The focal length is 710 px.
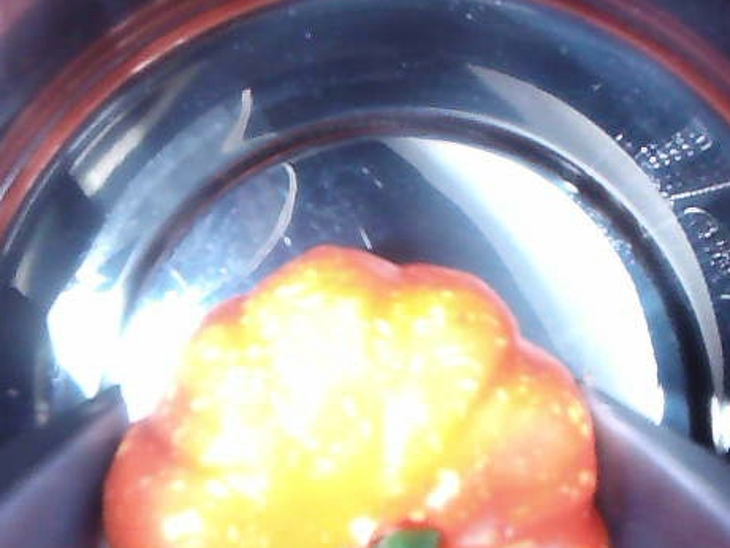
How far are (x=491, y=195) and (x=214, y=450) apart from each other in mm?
117

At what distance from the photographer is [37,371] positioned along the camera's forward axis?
161 millimetres

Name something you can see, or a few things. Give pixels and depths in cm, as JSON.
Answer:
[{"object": "pumpkin", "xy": [358, 472], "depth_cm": 9.6}]

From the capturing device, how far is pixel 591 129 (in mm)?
174

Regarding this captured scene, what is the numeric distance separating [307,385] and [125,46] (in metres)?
0.09

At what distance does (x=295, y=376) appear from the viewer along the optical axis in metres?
0.10

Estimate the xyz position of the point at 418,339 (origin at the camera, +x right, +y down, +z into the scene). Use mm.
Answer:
(8, 9, 101)

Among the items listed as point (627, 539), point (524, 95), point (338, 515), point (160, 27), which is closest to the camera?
point (338, 515)

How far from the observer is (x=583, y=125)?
0.17m

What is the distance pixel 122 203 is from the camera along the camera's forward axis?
0.553 feet

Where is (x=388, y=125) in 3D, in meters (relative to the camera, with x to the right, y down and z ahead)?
(0.006, -0.039, 0.186)

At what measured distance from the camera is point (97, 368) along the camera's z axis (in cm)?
17.3

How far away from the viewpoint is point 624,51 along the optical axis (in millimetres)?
159

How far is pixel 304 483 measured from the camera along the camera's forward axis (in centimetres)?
9.6

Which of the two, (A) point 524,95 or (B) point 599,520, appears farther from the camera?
(A) point 524,95

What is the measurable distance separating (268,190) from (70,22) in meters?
0.07

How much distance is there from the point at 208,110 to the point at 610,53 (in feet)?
0.30

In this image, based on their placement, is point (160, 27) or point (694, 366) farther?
point (694, 366)
